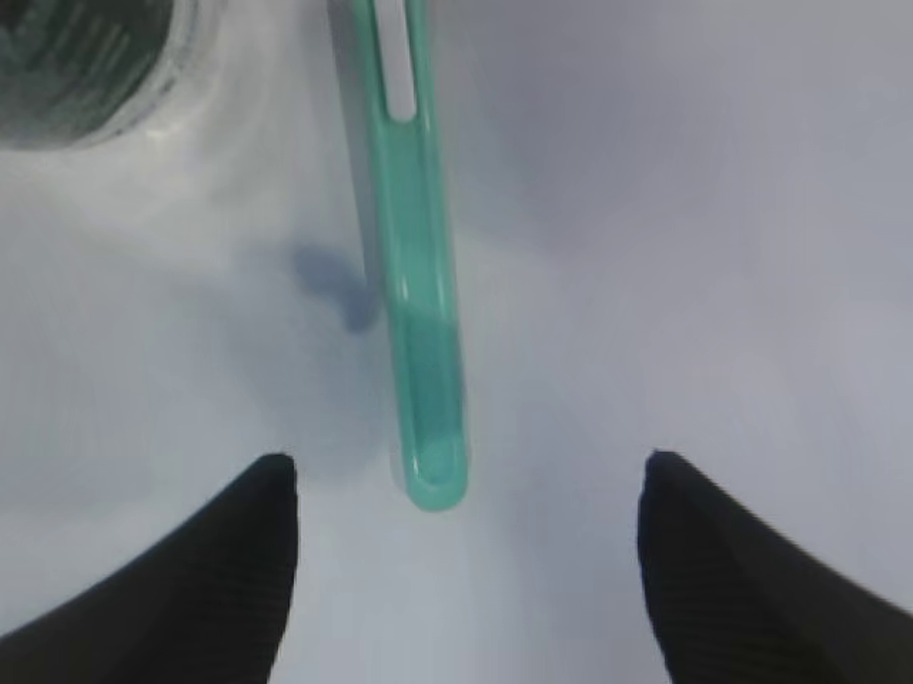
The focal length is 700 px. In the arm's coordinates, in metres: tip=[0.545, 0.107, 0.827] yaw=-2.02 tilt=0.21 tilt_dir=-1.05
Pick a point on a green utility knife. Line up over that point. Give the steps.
Green utility knife: at (391, 24)
Going straight down, the gripper lands at: (445, 430)
Error right in the image ~ -0.012 m
Error up in the image ~ 0.089 m
Image right, in the arm's axes = (cos(yaw), sin(yaw)) = (cos(-2.02), sin(-2.02)) = (-0.434, -0.901)
Image up, in the arm's axes = (-sin(yaw), cos(yaw)) = (0.901, -0.434)
Move = error right * image right + error up * image up = -0.012 * (-0.434, -0.901) + 0.089 * (0.901, -0.434) = (0.085, -0.028) m
Goal = tip + move = (0.545, 0.107) + (0.085, -0.028) = (0.630, 0.079) m
Length of the move = sqrt(0.085**2 + (-0.028)**2) = 0.089 m
Already lined up (within 0.02 m)? 0.089 >= 0.02, so no
